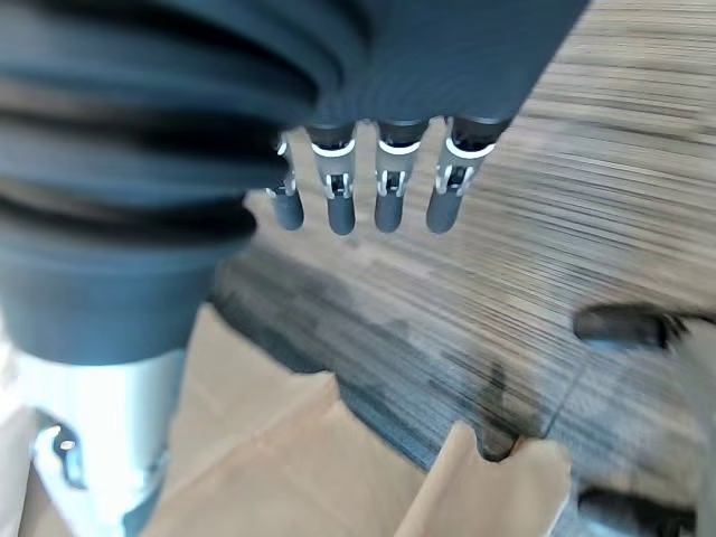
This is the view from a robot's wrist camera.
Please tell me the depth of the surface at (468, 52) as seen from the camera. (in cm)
6.7 cm or so.

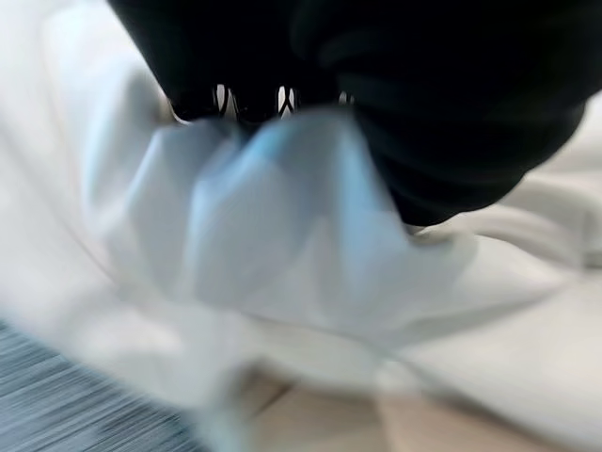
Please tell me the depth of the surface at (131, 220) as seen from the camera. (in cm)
11.9 cm or so.

